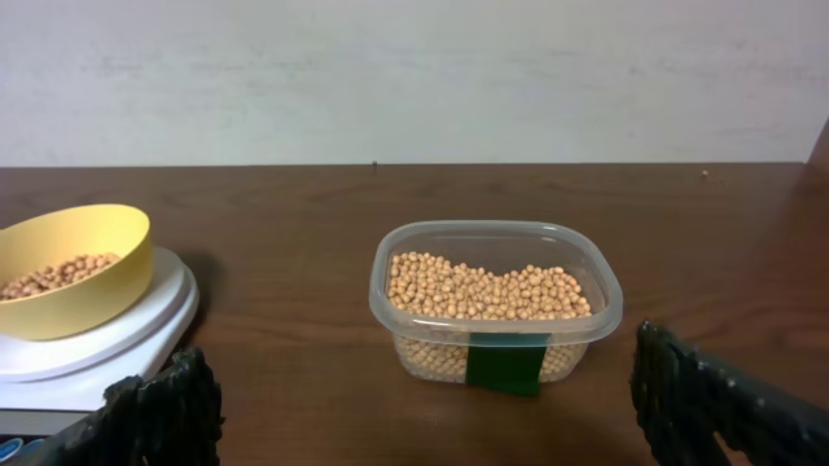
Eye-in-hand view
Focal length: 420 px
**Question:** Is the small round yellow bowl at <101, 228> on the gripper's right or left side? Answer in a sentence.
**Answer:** The answer is left.

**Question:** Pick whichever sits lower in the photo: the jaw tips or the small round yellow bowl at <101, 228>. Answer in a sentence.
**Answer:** In the photo, the jaw tips appear lower than the small round yellow bowl at <101, 228>.

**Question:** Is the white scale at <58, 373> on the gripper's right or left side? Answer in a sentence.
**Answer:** The answer is left.

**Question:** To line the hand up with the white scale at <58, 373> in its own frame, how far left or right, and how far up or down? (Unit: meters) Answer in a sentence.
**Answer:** The sideways and vertical offset from the gripper's axis to the white scale at <58, 373> is 0.228 metres left and 0.125 metres down.

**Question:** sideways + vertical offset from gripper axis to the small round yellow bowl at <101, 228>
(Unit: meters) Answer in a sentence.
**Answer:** In gripper coordinates, pointing the fingers straight at the small round yellow bowl at <101, 228> calls for a shift of 0.253 metres left and 0.068 metres down.

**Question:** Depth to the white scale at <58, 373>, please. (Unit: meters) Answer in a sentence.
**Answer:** It's roughly 0.269 metres from the lens.

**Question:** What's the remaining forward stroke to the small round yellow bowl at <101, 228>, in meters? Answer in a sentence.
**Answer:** The small round yellow bowl at <101, 228> is 0.236 metres ahead.

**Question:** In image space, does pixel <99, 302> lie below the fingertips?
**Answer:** No.

